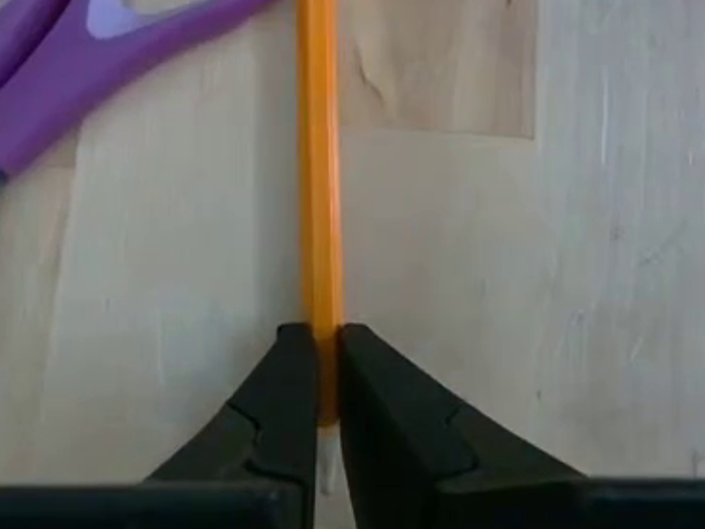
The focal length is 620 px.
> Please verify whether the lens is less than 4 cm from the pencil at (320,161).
No
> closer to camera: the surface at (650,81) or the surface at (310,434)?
The surface at (310,434)
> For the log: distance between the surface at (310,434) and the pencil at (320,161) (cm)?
4.4 cm
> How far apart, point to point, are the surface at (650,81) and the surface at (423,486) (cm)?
7.6 cm
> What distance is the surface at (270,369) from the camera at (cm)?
8.6 cm
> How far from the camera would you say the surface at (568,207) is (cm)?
10.0 cm
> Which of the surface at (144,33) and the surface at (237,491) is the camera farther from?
The surface at (144,33)
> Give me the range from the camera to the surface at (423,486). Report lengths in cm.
6.3 cm
